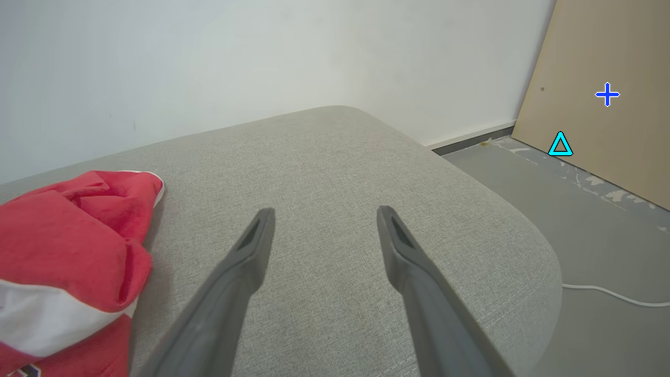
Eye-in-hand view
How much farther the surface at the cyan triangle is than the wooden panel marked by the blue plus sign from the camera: 17.2 cm.
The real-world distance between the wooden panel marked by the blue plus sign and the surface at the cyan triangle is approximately 20.7 cm.
